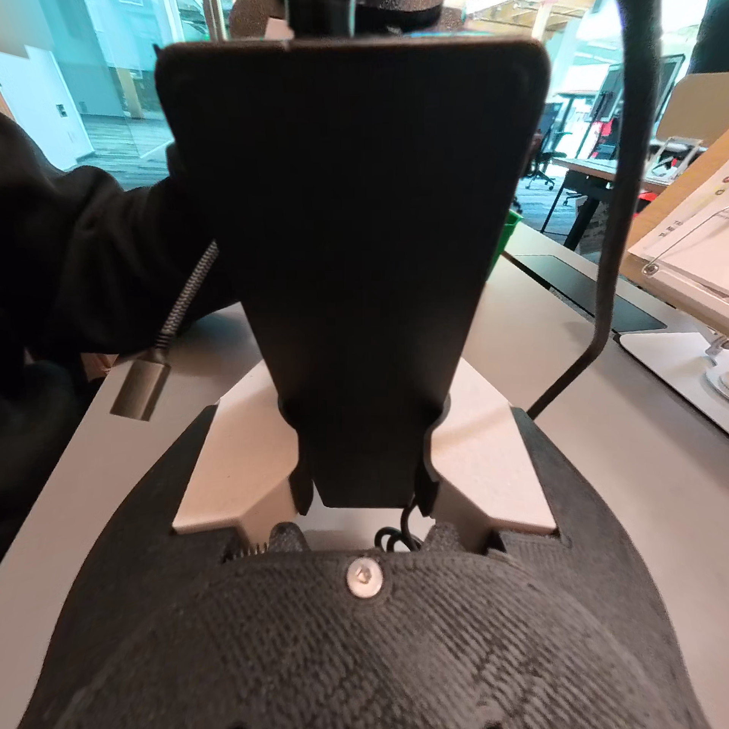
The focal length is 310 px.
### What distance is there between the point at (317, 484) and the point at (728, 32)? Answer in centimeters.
215.1 cm

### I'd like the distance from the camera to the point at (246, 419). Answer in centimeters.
8.5 cm

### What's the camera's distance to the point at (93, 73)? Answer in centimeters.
381.0 cm

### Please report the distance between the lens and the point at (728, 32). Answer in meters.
1.146 m

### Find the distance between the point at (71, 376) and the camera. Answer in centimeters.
31.7 cm

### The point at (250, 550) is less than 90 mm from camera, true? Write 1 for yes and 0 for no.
1

